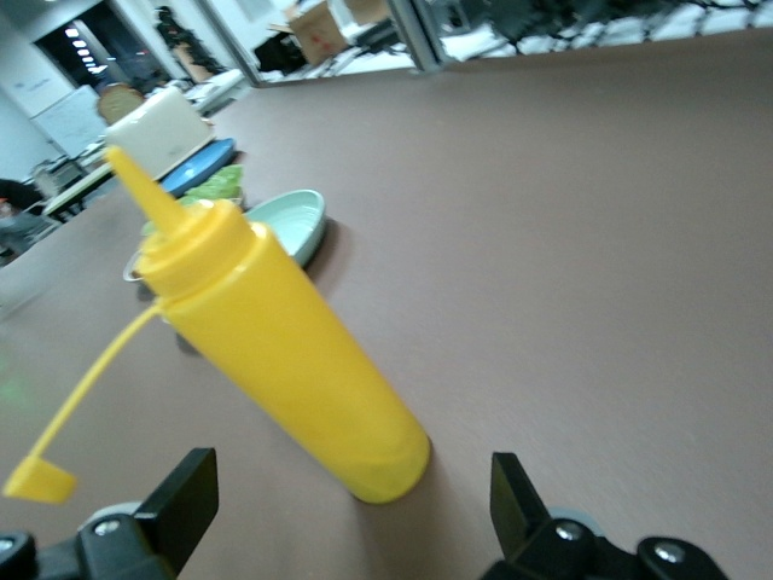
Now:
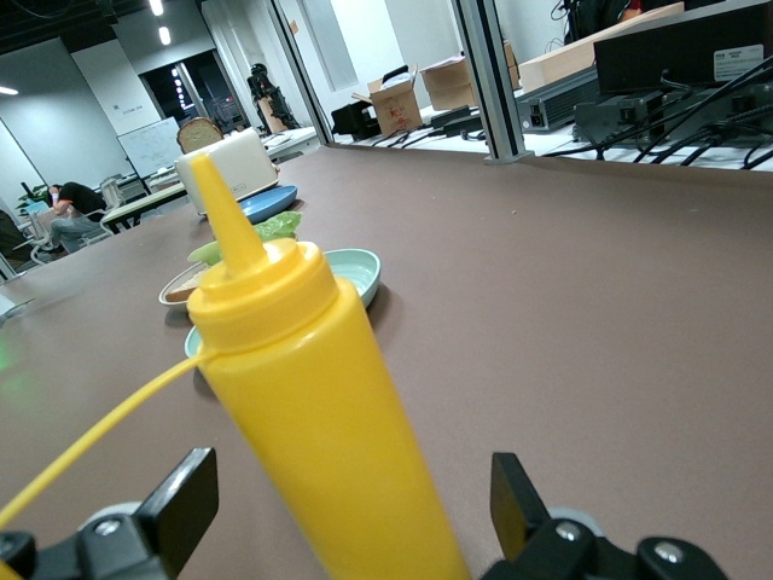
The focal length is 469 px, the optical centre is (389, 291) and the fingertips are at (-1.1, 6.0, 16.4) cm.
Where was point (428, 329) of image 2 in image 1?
[375, 251]
